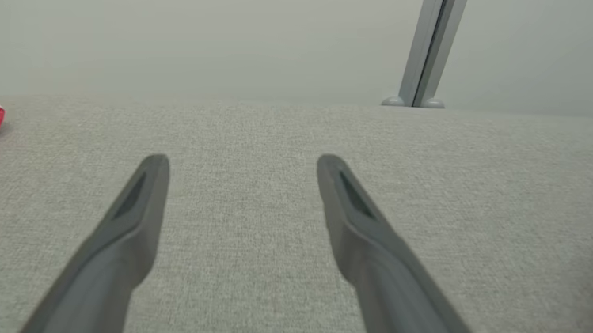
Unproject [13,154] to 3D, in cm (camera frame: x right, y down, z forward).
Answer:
(-21.1, -0.8, 26.7)

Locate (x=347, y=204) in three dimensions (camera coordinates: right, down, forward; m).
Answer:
(0.011, 0.008, 0.089)

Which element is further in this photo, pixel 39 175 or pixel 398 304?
pixel 39 175

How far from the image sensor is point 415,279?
0.073m

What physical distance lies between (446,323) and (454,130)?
31.7 centimetres

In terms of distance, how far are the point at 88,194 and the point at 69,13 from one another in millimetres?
491

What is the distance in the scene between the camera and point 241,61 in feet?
2.091

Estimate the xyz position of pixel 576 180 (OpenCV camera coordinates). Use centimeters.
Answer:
(20.2, 1.0, 29.8)

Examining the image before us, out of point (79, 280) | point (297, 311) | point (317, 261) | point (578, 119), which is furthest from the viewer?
point (578, 119)

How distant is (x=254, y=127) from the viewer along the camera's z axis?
12.96 inches

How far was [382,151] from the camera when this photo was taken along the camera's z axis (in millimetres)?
310

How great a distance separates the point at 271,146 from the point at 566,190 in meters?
0.209

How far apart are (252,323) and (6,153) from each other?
0.757ft

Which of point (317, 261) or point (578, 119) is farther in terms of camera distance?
point (578, 119)

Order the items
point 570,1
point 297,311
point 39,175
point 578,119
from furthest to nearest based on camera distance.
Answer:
point 570,1 → point 578,119 → point 39,175 → point 297,311

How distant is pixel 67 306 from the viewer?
0.061 m

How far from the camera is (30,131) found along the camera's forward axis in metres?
0.296

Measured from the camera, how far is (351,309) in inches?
7.53

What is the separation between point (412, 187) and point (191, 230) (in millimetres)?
149

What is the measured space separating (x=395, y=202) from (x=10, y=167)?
26.6 centimetres

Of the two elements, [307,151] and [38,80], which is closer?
[307,151]

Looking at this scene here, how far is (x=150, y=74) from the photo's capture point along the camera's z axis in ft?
2.117

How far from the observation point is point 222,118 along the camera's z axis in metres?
0.338
